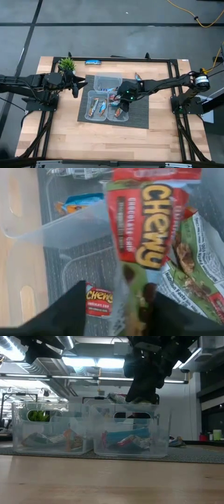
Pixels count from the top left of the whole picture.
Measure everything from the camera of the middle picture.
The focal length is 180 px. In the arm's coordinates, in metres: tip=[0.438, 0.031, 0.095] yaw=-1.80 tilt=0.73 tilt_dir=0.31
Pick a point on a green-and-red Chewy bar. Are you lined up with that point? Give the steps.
Green-and-red Chewy bar: pixel (140, 243)
Going straight down, the gripper lands at: (141, 297)
Error right in the picture ~ 0.024 m
Error up in the picture ~ 0.014 m
Picture right, in the arm's axes = (cos(yaw), sin(yaw)) = (cos(-1.80), sin(-1.80)) = (-0.227, -0.974)
Picture up, in the arm's axes = (-sin(yaw), cos(yaw)) = (0.974, -0.227)
Move = error right * picture right + error up * picture up = 0.024 * (-0.227, -0.974) + 0.014 * (0.974, -0.227) = (0.008, -0.027) m
Goal = tip + move = (0.438, 0.031) + (0.008, -0.027) = (0.446, 0.004) m
Length of the move = sqrt(0.008**2 + (-0.027)**2) = 0.028 m
Lined up (within 0.02 m)? 0.028 >= 0.02, so no
